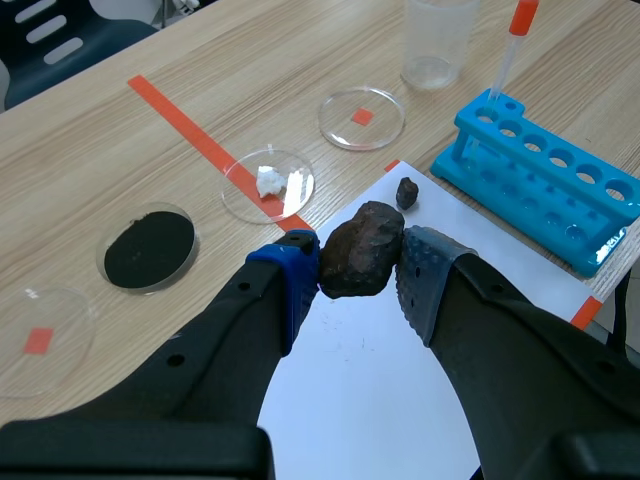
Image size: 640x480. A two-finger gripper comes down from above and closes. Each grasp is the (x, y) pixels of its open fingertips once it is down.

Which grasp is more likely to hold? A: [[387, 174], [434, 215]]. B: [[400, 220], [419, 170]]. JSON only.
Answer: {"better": "A", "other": "blocked"}

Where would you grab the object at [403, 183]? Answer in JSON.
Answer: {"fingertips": [[393, 187], [418, 207]]}

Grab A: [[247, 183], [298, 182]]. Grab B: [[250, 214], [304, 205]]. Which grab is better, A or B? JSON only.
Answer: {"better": "A", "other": "misses"}

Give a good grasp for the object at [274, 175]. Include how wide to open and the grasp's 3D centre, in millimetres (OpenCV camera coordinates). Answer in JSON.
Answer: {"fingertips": [[245, 192], [297, 180]], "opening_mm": 49, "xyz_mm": [-49, -57, 370]}

